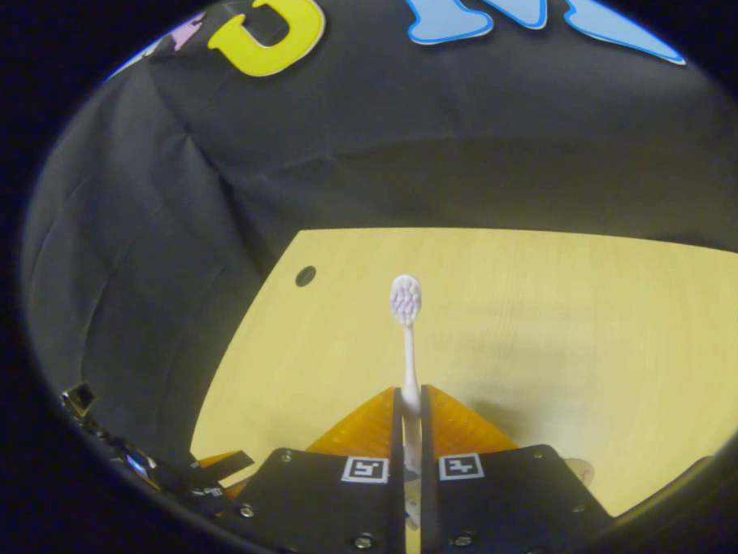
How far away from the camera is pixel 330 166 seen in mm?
381

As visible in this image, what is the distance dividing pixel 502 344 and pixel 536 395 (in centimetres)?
7.9

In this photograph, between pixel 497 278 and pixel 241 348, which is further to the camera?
pixel 241 348

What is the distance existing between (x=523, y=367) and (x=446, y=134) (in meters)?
0.30

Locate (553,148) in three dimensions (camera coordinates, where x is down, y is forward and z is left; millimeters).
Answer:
(-156, 197, -180)

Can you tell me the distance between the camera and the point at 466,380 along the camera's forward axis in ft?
0.86

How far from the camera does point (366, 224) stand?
49.6 cm

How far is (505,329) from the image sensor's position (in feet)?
0.90

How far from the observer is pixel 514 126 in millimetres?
200

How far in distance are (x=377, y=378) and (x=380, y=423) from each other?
23.5cm

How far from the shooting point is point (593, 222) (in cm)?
25.0

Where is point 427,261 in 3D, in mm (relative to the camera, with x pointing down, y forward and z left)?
(-28, 398, -89)

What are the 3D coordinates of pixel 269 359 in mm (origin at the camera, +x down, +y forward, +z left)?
(163, 441, 184)

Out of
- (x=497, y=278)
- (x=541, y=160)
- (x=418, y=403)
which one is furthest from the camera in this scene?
(x=497, y=278)

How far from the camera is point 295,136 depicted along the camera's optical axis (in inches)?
13.63

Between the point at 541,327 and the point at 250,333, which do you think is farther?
the point at 250,333

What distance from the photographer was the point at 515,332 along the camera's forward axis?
0.27 meters

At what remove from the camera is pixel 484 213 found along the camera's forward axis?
1.111 ft

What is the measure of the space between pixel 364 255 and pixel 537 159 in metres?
0.33

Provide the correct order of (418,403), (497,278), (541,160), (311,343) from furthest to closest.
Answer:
(311,343) > (497,278) > (541,160) > (418,403)

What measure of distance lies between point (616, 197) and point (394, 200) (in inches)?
12.37

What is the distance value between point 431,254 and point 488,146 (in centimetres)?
20.8
